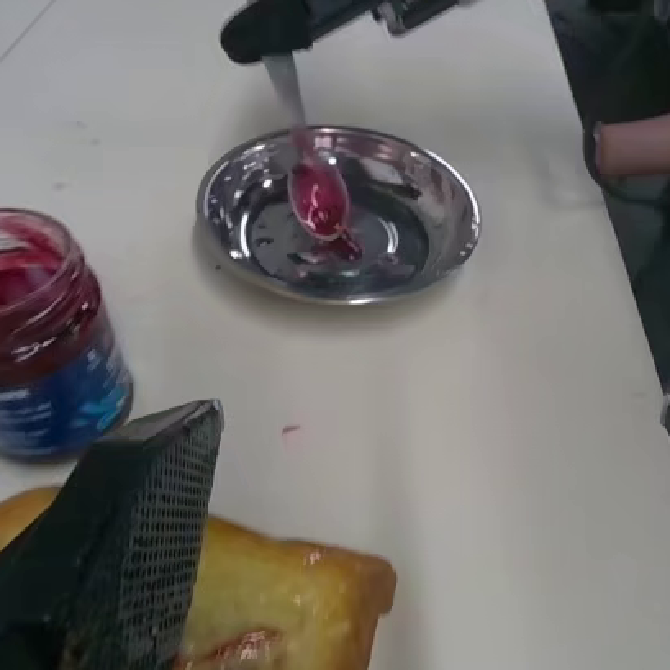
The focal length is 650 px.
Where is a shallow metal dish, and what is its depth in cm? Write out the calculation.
Location: (415, 210)
Edge pixels: (199, 216), (479, 216)
Size in pixels = 479 - 199 = 280 px
Actual size: about 14.0 cm
Distance from the camera = focal length * actual size / size in pixels = 650 * 14.0 / 280 = 32.5 cm
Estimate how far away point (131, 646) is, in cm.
6.7
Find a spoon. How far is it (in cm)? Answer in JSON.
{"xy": [316, 185], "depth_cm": 32.3}
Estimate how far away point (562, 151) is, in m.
0.426
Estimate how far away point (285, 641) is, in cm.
19.2
